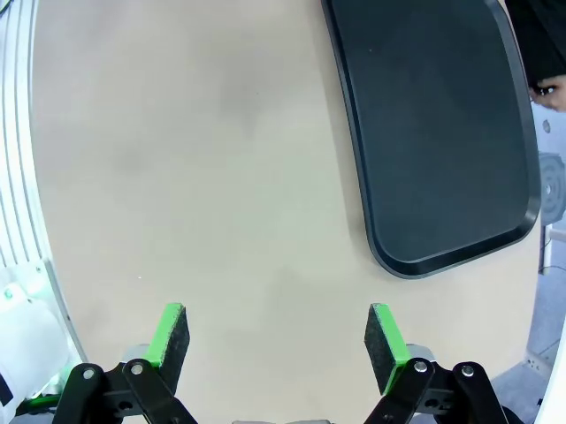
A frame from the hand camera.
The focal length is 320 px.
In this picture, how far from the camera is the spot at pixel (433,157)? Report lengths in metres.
0.304 m from the camera.
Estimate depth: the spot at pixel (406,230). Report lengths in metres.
About 0.310 m.
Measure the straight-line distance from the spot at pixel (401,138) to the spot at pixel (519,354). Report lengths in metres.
Approximately 0.407 m.
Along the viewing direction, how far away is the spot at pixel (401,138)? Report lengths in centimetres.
It's 29.6 cm away.
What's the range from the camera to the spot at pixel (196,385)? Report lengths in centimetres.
The depth is 30.7 cm.
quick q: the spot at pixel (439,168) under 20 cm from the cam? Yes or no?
no
